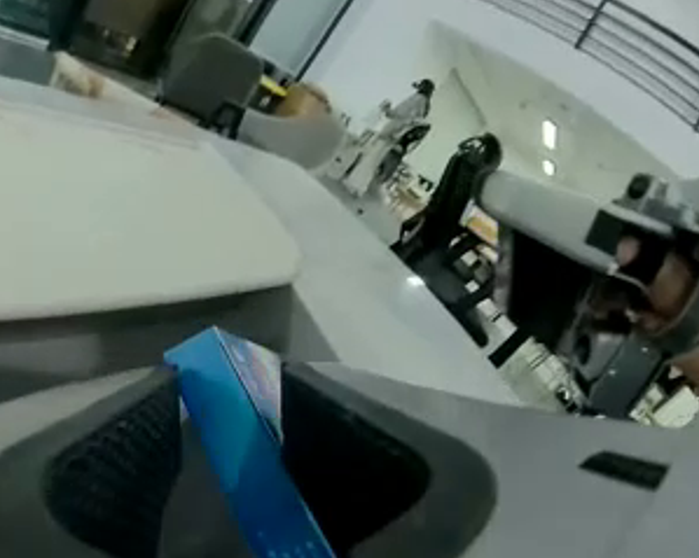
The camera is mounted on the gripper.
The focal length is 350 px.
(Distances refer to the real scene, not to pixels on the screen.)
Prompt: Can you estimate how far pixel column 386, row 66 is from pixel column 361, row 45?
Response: The straight-line distance between pixel column 361, row 45 and pixel column 386, row 66 is 0.625 m.

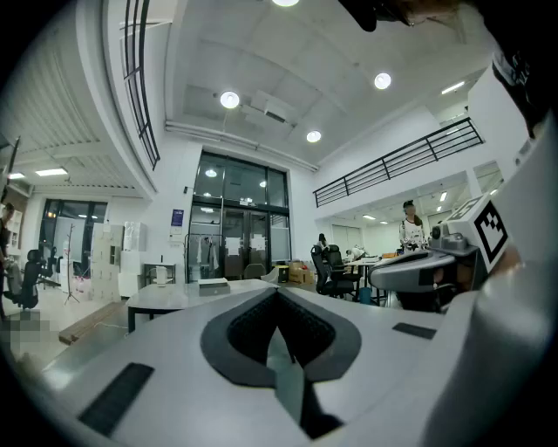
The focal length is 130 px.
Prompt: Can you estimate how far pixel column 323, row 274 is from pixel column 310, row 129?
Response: The straight-line distance between pixel column 310, row 129 and pixel column 323, row 274 is 4.978 m.

